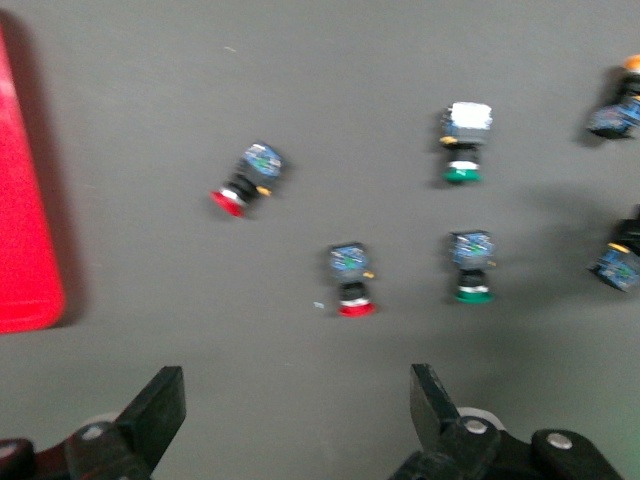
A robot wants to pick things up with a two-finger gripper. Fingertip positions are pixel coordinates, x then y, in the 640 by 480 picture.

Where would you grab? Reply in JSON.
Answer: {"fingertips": [[230, 162], [274, 199]]}

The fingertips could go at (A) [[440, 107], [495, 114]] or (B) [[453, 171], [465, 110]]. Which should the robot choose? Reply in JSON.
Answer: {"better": "A", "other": "too_narrow"}

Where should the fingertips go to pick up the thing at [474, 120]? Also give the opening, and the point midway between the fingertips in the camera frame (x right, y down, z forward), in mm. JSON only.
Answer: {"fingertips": [[430, 137], [488, 144]], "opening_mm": 64, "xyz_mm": [147, -111, 415]}

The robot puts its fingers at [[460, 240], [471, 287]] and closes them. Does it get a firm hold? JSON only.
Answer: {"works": false, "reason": "too_narrow"}

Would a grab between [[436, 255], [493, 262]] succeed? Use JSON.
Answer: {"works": true}

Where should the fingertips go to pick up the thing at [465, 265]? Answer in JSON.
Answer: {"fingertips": [[440, 264], [490, 263]]}

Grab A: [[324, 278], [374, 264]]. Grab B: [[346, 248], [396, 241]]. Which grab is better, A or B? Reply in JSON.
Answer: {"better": "A", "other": "finger_hits_object"}

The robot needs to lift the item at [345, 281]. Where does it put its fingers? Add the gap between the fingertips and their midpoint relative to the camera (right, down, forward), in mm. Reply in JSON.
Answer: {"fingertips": [[325, 282], [374, 273]], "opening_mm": 57, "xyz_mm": [31, 38, 438]}

